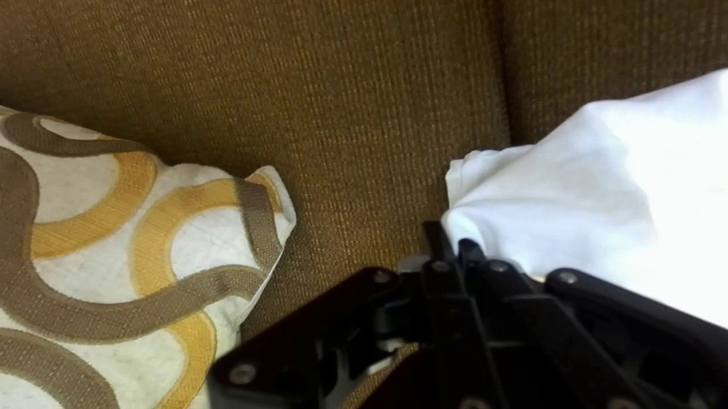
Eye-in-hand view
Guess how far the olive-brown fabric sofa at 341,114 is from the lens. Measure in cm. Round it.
26 cm.
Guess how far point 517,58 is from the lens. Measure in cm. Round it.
22 cm.
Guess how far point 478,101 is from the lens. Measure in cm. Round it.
23 cm.
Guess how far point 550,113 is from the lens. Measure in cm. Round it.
22 cm.
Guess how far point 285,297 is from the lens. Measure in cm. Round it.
34 cm.
